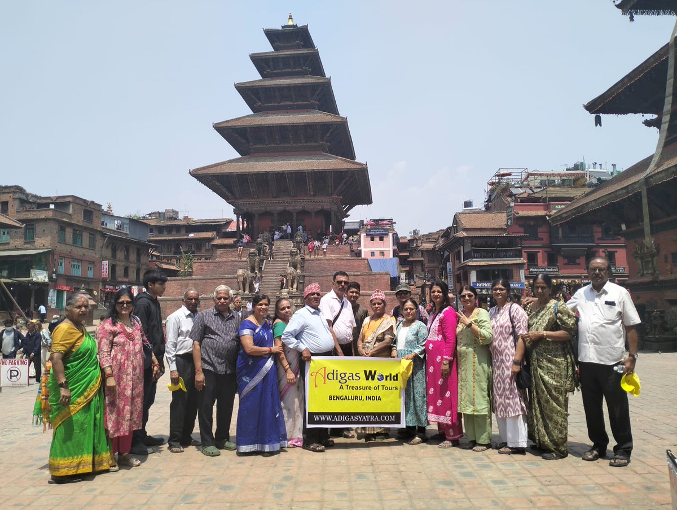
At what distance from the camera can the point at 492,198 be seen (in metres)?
54.6

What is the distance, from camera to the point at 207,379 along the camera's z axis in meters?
5.25

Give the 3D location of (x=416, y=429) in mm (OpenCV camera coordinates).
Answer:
(903, 2014, 5594)

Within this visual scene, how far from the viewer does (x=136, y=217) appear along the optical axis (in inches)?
2427

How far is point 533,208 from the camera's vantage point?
143ft

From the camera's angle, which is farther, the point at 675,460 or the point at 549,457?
the point at 549,457

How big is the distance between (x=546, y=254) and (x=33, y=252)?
41.6 metres

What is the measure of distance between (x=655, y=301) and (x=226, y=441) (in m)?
16.2

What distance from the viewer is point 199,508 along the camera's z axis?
143 inches

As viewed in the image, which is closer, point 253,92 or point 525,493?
point 525,493

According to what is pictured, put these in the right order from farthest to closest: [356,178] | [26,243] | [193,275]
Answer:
[26,243] > [356,178] > [193,275]

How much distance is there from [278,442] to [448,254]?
48.1m

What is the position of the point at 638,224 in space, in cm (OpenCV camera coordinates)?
(1146, -116, 1850)

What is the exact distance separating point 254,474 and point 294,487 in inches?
21.7

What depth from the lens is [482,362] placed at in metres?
5.15

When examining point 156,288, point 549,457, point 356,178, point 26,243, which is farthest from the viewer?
point 26,243

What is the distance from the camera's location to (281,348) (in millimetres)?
5297

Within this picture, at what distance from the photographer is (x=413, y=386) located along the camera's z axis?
18.0 feet

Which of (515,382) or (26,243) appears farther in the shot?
(26,243)

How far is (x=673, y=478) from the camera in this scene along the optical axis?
2.47 meters

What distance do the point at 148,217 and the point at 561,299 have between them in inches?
2612

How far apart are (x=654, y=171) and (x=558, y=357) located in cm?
1366

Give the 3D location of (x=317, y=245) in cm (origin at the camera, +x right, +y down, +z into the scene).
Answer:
(-111, -52, 2602)
